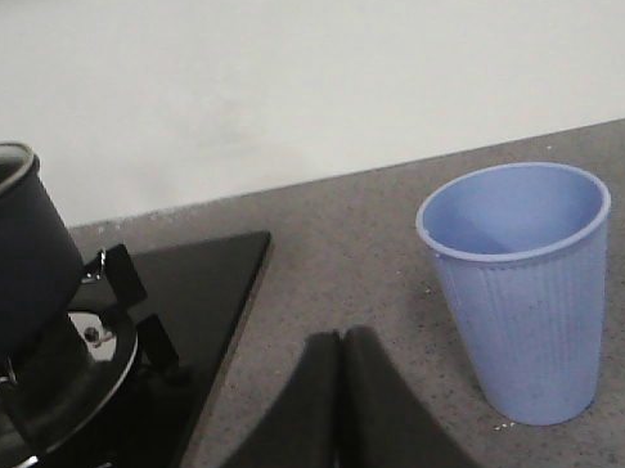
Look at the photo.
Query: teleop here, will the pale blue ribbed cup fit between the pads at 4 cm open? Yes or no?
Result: No
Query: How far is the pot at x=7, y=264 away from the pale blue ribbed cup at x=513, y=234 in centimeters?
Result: 27.1 cm
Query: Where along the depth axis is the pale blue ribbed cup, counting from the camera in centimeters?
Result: 31.7 cm
